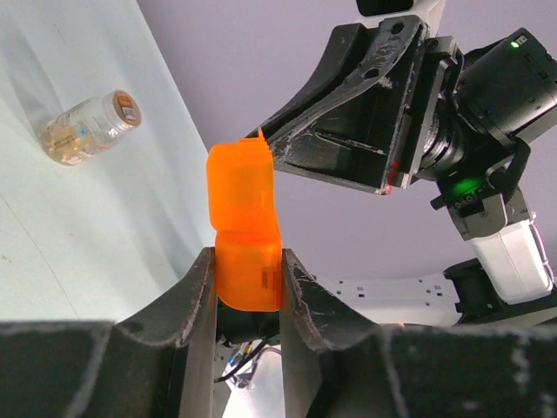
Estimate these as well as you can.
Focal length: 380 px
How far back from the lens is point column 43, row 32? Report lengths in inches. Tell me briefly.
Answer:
About 16.2 inches.
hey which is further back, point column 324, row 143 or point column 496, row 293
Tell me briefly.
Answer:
Point column 496, row 293 is the more distant one.
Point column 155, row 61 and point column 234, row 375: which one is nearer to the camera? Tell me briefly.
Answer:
Point column 234, row 375.
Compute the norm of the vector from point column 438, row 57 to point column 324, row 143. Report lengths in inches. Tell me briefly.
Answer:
Just about 3.3 inches.
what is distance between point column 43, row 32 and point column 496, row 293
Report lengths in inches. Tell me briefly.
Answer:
Straight line: 24.6 inches.
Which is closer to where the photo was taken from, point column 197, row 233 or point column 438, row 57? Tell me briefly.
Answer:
Point column 438, row 57 sits closer.
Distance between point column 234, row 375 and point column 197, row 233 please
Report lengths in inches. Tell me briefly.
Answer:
It comes to 8.7 inches.
